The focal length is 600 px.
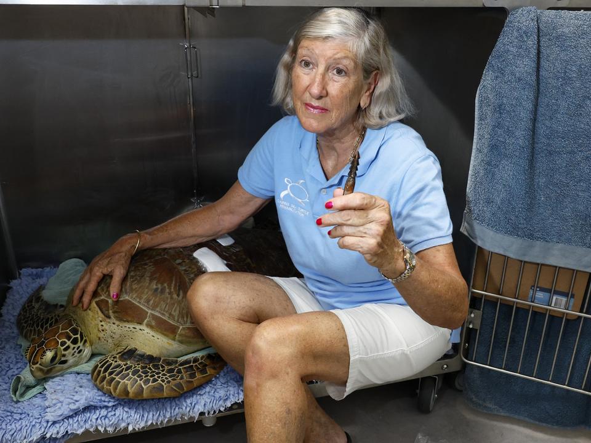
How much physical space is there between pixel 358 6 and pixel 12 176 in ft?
3.26

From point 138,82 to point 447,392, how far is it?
3.72 feet

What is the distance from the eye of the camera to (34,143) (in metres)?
1.52

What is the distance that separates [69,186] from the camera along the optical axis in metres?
1.60

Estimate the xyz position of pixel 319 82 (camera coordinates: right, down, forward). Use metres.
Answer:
(0.04, -0.25, 1.08)

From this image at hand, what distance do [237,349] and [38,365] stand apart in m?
0.43

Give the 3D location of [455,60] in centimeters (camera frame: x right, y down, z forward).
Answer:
(38, -38, 139)

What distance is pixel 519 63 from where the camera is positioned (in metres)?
1.10

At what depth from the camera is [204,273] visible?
4.40ft

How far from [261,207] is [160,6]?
610 millimetres

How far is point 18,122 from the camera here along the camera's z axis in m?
1.48

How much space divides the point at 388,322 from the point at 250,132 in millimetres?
861

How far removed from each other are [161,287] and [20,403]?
356 millimetres

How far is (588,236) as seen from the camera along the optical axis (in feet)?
3.79

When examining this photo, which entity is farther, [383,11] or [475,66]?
[383,11]

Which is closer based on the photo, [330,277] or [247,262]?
[330,277]

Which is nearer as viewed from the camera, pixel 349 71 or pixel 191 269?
pixel 349 71

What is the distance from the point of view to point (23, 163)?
1.53 metres

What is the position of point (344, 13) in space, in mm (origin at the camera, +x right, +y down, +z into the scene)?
(89, -380, 1086)

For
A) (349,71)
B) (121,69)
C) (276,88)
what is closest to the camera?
(349,71)

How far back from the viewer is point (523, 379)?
1.38m

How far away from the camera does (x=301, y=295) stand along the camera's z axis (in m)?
1.25

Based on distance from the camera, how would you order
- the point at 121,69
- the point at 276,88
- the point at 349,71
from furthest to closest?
the point at 121,69, the point at 276,88, the point at 349,71
